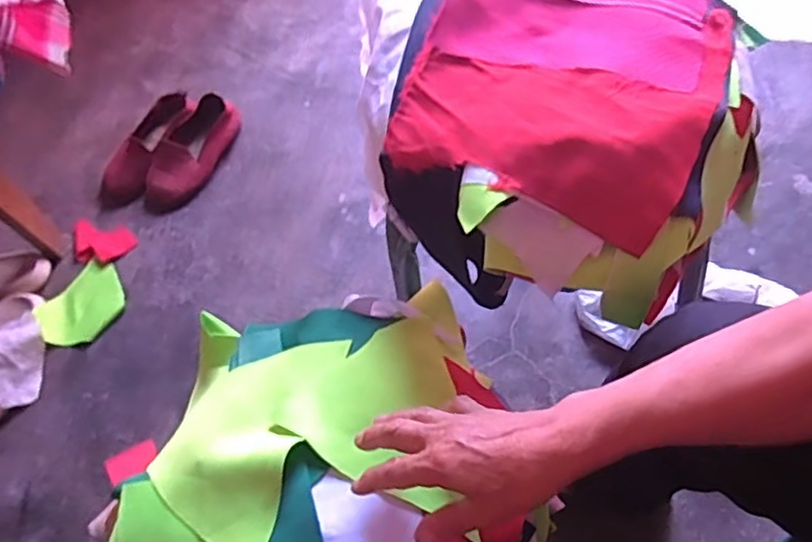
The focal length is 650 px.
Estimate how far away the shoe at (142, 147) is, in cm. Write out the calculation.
Edge pixels: (174, 91), (109, 208)
True size across the view ≈ 21.5 cm
Size in the image = √((174 - 109)² + (208 - 91)²) = 134 px
Distance = focal length × true size / size in the image = 650 × 21.5 / 134 = 104.3 cm
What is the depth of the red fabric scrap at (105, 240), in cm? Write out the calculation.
Edge pixels: (72, 232), (137, 245)
True size across the view ≈ 10.0 cm
Size in the image = √((137 - 72)² + (245 - 232)²) = 66 px
Distance = focal length × true size / size in the image = 650 × 10.0 / 66 = 98.5 cm
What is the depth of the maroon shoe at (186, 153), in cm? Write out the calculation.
Edge pixels: (226, 100), (150, 211)
True size across the view ≈ 21.2 cm
Size in the image = √((226 - 150)² + (211 - 100)²) = 135 px
Distance = focal length × true size / size in the image = 650 × 21.2 / 135 = 102.1 cm
